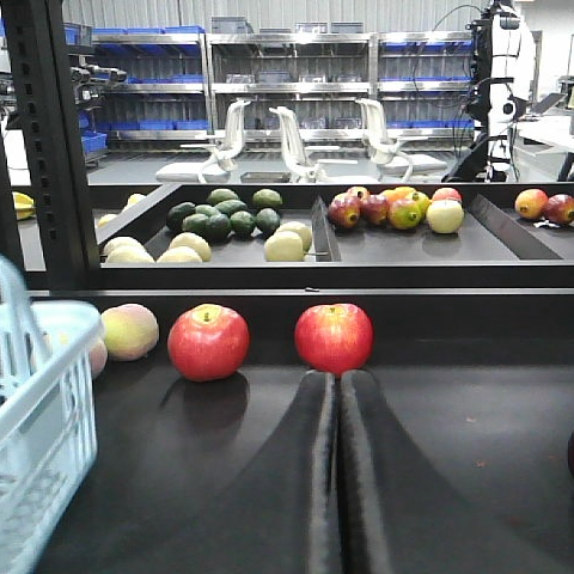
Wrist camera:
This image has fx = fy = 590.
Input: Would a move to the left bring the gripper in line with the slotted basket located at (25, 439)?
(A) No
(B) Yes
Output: B
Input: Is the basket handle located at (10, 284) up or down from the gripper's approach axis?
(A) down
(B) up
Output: A
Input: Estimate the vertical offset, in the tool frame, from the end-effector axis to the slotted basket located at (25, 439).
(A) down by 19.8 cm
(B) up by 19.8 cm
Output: A
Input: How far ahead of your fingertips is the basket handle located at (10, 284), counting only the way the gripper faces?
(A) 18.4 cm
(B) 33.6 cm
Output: B
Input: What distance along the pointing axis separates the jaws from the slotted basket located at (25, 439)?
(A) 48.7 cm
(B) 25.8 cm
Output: B
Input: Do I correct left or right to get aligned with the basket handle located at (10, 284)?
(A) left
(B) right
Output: A
